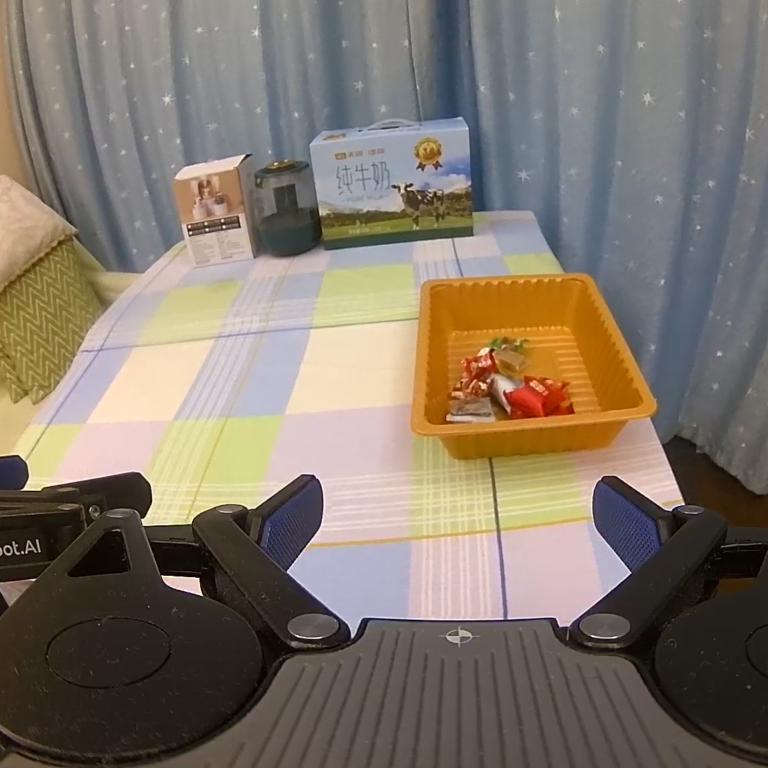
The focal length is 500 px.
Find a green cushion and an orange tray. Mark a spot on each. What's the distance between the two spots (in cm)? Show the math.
Green cushion: pixel (36, 325), depth ≈ 105.0 cm
Orange tray: pixel (576, 343), depth ≈ 60.9 cm
Gap across the image ≈ 135.6 cm
Depth gap = 105.0 − 60.9 = 44.1 cm
Distance = √(gap across the image² + depth gap²) = √(135.6² + 44.1²) = 142.6 cm
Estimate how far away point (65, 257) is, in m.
1.16
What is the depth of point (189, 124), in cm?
107.6
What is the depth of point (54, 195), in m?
1.24
